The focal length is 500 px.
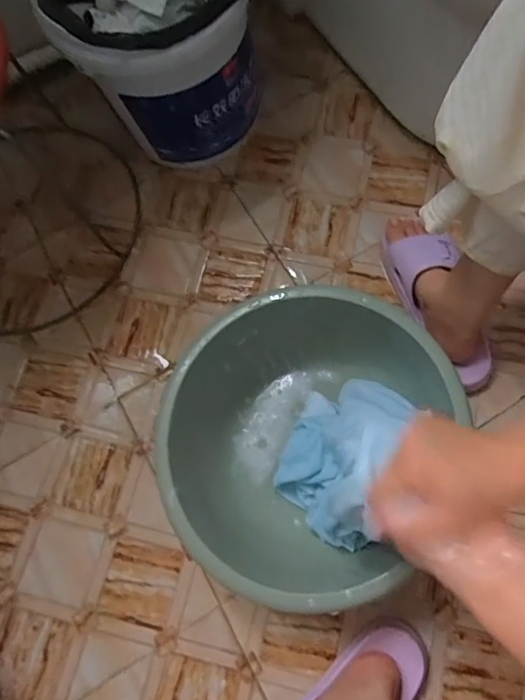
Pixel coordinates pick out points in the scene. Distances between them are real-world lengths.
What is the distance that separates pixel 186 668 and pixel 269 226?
591mm

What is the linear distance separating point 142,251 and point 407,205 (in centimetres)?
41.4

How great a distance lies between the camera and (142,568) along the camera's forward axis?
0.664m

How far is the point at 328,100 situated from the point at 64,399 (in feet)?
2.014

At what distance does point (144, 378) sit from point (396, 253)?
1.297 feet

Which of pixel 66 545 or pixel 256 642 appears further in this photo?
pixel 66 545

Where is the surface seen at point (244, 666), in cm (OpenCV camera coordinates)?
(-1.6, 37.1, 62.0)

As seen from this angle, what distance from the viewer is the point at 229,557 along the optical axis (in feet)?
1.968

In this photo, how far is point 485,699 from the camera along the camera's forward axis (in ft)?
1.846

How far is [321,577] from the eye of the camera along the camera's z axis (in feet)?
1.924

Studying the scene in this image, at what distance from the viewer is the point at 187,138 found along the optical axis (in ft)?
2.430

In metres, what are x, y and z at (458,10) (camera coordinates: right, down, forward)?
(0.229, -0.395, 0.542)

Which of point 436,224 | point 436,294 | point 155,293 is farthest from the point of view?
point 155,293

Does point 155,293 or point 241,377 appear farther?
point 155,293

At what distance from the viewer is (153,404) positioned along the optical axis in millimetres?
721

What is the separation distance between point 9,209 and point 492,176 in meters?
0.759

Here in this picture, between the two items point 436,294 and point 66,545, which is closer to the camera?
point 436,294

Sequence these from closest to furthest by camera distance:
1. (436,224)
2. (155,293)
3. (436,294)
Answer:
(436,224)
(436,294)
(155,293)

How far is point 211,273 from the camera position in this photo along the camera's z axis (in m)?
0.763

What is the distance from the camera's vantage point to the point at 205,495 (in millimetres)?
644

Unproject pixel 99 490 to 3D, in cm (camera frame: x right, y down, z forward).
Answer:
(-20.8, 18.1, 69.9)

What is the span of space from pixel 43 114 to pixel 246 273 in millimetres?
449

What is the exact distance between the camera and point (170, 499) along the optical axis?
0.545 m
